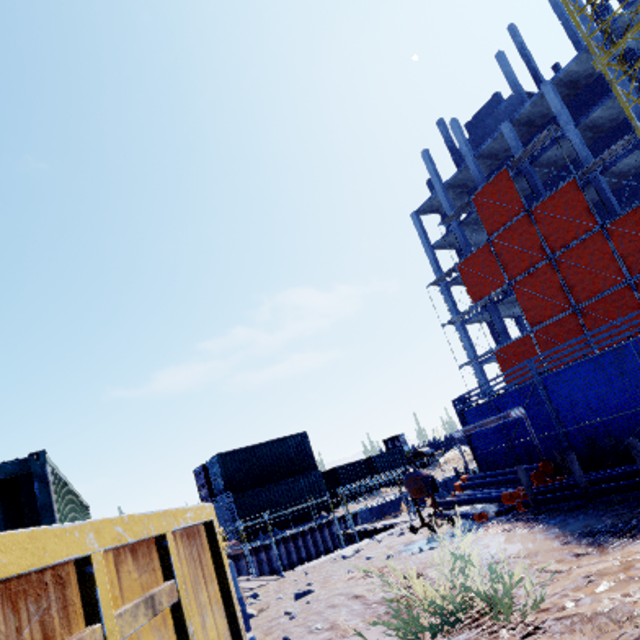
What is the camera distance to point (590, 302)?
3614 cm

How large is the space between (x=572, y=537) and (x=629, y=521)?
29.9 inches

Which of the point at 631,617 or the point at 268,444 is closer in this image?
the point at 631,617

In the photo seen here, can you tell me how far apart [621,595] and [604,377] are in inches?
235

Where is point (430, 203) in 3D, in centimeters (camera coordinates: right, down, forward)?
(1040, -1097, 5113)

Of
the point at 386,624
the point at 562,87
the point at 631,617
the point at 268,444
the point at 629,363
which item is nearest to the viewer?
the point at 631,617

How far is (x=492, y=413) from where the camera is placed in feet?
42.1

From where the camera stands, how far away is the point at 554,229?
37.9 meters

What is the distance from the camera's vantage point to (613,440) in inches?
354

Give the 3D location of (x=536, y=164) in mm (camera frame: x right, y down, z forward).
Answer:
(16454, -11785, 41500)

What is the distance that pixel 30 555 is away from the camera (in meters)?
1.31

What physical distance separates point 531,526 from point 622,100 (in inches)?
835

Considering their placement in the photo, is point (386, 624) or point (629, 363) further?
point (629, 363)

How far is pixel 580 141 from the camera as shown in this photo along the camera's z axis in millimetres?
37930

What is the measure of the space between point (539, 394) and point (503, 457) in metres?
2.62

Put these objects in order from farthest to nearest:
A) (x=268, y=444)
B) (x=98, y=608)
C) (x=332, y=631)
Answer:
(x=268, y=444)
(x=332, y=631)
(x=98, y=608)

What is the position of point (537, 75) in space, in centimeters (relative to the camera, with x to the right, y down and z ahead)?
(1929, -2157, 4875)

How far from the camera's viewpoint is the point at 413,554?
9.09 metres

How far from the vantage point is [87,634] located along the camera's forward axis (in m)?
1.49

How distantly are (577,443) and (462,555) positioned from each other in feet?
19.8

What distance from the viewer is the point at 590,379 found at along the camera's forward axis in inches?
391

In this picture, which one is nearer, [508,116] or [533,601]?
[533,601]

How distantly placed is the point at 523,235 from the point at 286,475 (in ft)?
81.4
